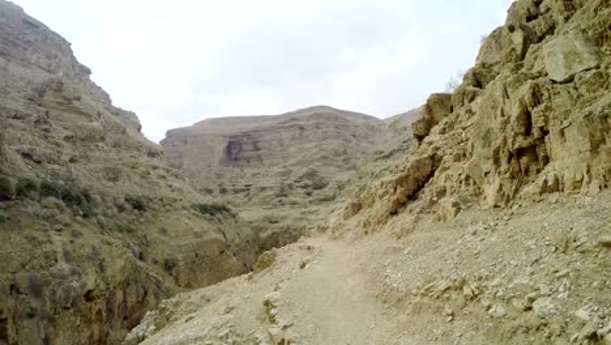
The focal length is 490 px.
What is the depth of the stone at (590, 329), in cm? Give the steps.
Edge pixels: (597, 319), (583, 338)
True span ≈ 28.0 cm
Span in pixels = √((597 - 583)² + (338 - 319)²) = 24 px
Depth = focal length × true span / span in pixels = 490 × 28.0 / 24 = 571.7 cm
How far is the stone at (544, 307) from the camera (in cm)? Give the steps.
Edge pixels: (532, 308), (557, 308)
True span ≈ 33.4 cm
Span in pixels = 557 - 532 = 25 px
Depth = focal length × true span / span in pixels = 490 × 33.4 / 25 = 654.6 cm
